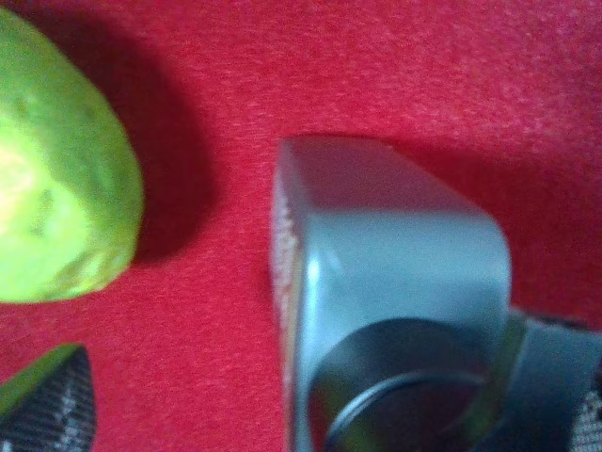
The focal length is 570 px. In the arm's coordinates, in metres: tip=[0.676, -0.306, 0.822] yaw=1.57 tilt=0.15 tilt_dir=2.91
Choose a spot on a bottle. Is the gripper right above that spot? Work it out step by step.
Bottle: at (395, 264)
Where the gripper would land: (315, 369)
Gap right in the image ≈ 0.010 m
Gap up in the image ≈ 0.031 m
Image right, in the arm's axes = (cos(yaw), sin(yaw)) = (cos(1.57), sin(1.57)) = (0.001, 1.000)
Image up, in the arm's axes = (-sin(yaw), cos(yaw)) = (-1.000, 0.001)
Move = gap right · image right + gap up · image up = 0.010 · (0.001, 1.000) + 0.031 · (-1.000, 0.001) = (-0.031, 0.010) m
Target = tip + move = (0.676, -0.306) + (-0.031, 0.010) = (0.645, -0.296) m
Distance to move = √((-0.031)² + 0.010²) = 0.033 m
Lined up (within 0.02 m)? 0.033 ≥ 0.02, so no
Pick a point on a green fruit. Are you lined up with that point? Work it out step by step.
Green fruit: at (56, 169)
Where the gripper would land: (315, 369)
Gap right in the image ≈ -0.057 m
Gap up in the image ≈ 0.038 m
Image right, in the arm's axes = (cos(yaw), sin(yaw)) = (cos(1.57), sin(1.57)) = (0.001, 1.000)
Image up, in the arm's axes = (-sin(yaw), cos(yaw)) = (-1.000, 0.001)
Move = gap right · image right + gap up · image up = -0.057 · (0.001, 1.000) + 0.038 · (-1.000, 0.001) = (-0.038, -0.057) m
Target = tip + move = (0.676, -0.306) + (-0.038, -0.057) = (0.638, -0.363) m
Distance to move = √((-0.038)² + (-0.057)²) = 0.069 m
Lined up (within 0.02 m)? 0.069 ≥ 0.02, so no
